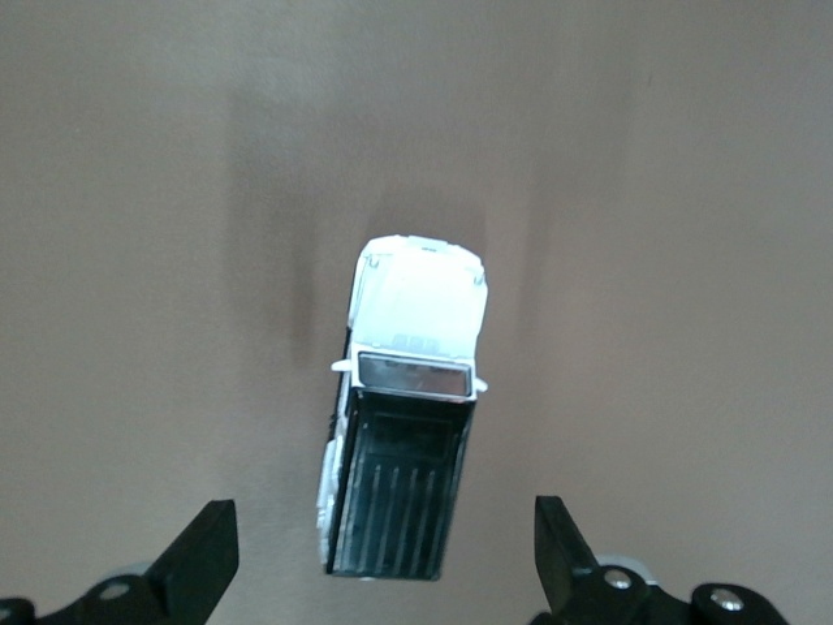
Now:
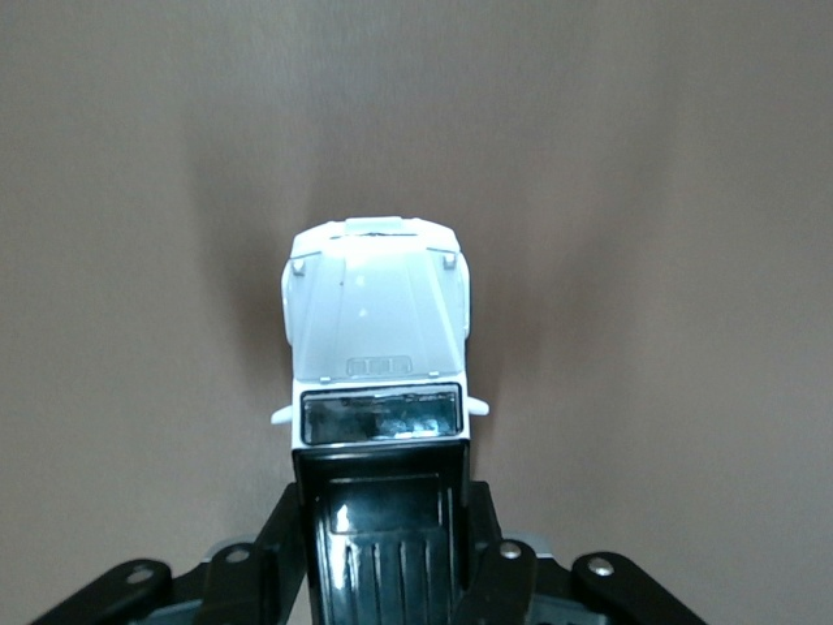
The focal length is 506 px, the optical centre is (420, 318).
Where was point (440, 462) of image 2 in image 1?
moved
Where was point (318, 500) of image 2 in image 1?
moved
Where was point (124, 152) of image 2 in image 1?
[231, 417]
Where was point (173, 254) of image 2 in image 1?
[254, 481]
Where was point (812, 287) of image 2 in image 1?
[677, 503]
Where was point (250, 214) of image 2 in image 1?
[310, 456]
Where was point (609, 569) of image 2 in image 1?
on the gripper
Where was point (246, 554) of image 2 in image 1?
on the gripper
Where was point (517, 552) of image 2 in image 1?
on the gripper
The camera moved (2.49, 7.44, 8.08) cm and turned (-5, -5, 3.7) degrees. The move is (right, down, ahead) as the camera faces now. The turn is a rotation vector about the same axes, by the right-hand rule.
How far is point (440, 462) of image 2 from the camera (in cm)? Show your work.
Same point in image 1: it moved, so can't triangulate
Depth by eye ~ 12.9 cm
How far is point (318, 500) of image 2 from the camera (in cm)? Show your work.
Same point in image 1: it moved, so can't triangulate
Depth by eye ~ 12.8 cm
